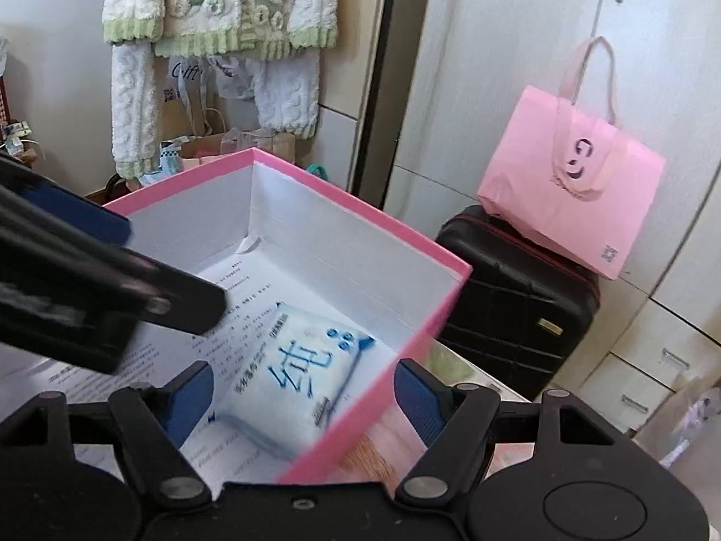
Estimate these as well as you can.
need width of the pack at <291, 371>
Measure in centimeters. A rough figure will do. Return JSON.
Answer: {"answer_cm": 7}
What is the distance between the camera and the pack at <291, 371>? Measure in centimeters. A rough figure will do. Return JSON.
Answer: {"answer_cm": 28}
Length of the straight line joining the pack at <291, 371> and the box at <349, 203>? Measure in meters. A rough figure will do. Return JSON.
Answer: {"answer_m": 0.13}
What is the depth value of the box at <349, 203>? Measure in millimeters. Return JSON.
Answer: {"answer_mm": 293}
